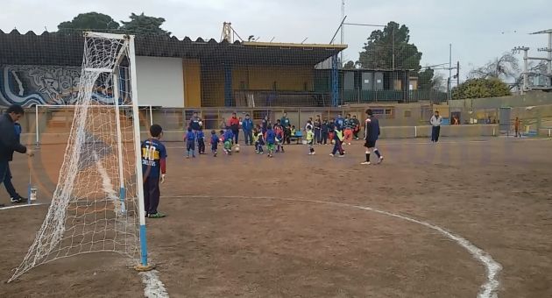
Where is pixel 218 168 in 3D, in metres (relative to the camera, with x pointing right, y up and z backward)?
(-1.81, -0.62, -14.58)

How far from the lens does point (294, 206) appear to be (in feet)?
27.7

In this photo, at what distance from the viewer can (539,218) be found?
7352 millimetres

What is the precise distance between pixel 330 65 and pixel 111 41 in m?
38.2

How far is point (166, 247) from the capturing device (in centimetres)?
578

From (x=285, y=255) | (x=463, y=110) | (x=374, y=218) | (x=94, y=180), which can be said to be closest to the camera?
(x=285, y=255)

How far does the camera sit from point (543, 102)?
4981 cm

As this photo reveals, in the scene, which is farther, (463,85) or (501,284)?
(463,85)

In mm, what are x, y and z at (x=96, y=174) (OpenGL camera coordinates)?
(-4994, -720, -12898)

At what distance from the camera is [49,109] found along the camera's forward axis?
1069 inches

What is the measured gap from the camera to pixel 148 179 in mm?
7566

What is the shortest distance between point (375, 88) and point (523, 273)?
40229 millimetres

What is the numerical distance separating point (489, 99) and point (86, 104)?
175ft

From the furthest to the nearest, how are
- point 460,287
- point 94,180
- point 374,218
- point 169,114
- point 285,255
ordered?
1. point 169,114
2. point 94,180
3. point 374,218
4. point 285,255
5. point 460,287

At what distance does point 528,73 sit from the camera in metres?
65.9

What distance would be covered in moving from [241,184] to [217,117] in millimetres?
20179

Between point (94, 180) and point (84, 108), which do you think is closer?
point (84, 108)

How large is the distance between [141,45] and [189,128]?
16.8 metres

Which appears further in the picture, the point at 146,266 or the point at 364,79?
the point at 364,79

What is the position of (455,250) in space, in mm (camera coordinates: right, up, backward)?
(2203, -1244, -5691)

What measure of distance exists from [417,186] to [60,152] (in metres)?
16.4

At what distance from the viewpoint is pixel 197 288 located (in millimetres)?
4379

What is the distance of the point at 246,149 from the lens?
2264cm
